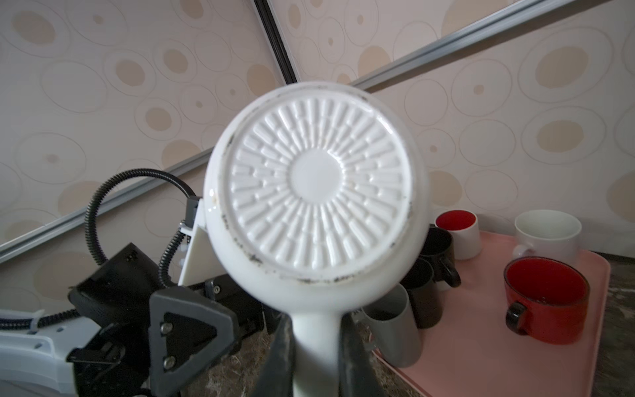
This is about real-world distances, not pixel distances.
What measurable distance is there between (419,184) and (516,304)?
14.90 inches

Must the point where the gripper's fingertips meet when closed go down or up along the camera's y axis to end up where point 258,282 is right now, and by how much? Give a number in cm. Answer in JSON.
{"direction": "up", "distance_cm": 2.5}

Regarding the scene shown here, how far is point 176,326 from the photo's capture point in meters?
0.162

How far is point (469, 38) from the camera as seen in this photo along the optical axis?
0.389m

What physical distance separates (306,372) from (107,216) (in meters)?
0.694

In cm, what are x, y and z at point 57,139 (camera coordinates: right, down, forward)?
(-57.4, -11.9, 48.9)

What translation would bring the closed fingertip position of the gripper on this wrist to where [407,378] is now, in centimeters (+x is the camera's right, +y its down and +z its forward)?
(14.8, 22.9, 26.8)

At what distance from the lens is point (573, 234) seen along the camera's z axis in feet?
1.142

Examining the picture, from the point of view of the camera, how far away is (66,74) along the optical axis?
0.491 meters

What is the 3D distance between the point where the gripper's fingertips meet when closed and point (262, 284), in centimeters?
3.8

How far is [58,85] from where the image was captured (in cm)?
48.6

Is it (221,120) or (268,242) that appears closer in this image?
(268,242)

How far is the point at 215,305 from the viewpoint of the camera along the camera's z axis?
151mm

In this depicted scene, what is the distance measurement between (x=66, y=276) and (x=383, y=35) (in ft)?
2.972

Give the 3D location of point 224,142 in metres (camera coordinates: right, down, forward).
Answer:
(-0.034, -0.019, 0.082)

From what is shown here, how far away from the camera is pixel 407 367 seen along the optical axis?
0.376 meters

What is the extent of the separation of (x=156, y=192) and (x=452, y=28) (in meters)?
0.772

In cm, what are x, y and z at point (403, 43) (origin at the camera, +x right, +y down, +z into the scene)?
(19.4, -32.4, 50.3)

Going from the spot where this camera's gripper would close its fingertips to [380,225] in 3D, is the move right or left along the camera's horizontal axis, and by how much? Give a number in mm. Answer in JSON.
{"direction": "right", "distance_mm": 22}

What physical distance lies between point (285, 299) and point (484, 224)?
67.4cm

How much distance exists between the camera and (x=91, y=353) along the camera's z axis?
18.4 centimetres

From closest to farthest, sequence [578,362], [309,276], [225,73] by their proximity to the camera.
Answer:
[309,276] < [578,362] < [225,73]

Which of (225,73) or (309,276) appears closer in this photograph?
(309,276)

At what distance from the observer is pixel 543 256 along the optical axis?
1.204 feet

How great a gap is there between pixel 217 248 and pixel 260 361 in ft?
1.788

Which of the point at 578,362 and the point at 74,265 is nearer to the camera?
the point at 578,362

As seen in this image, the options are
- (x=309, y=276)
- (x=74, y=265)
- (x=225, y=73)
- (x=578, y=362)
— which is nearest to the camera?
(x=309, y=276)
